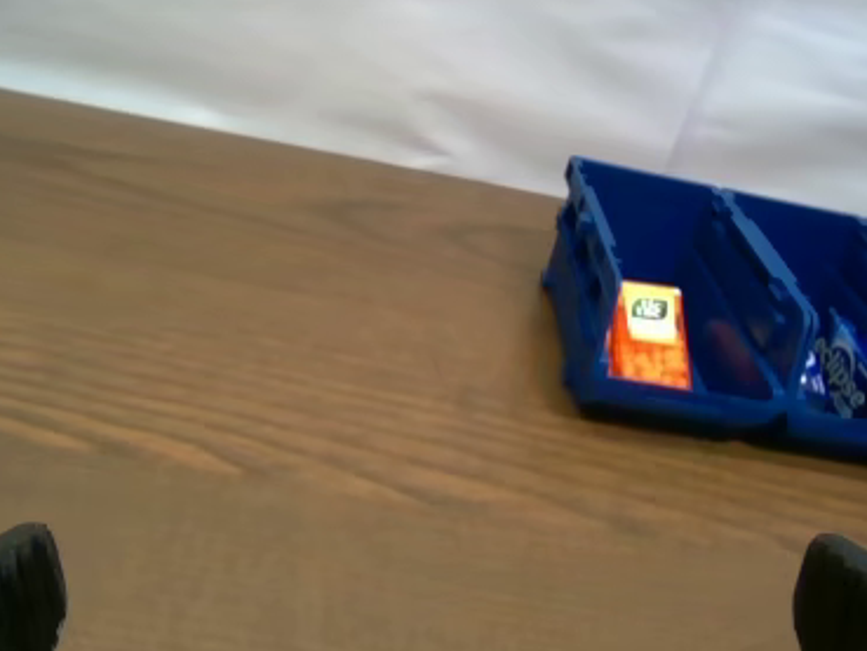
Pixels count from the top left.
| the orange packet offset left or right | Right by 0.101 meters. |
